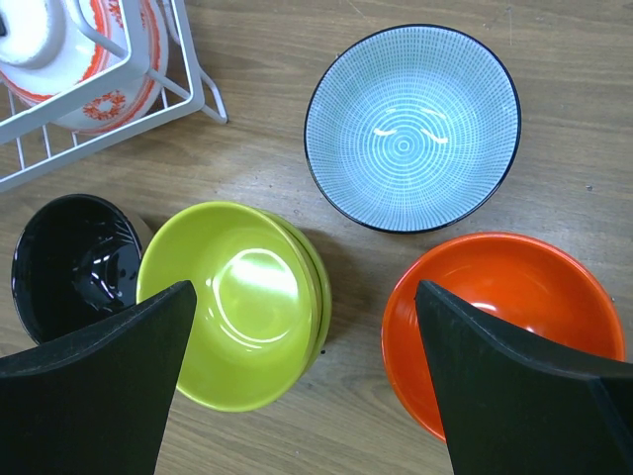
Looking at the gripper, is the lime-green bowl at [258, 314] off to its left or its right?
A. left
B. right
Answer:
A
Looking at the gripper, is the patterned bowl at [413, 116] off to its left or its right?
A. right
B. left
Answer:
A
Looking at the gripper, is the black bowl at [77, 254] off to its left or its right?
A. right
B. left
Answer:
B
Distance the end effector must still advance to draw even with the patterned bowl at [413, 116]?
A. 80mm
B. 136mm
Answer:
B
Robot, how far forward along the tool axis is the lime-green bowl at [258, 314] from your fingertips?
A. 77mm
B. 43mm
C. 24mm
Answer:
B
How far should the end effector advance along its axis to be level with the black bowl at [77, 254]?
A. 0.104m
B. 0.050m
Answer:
A
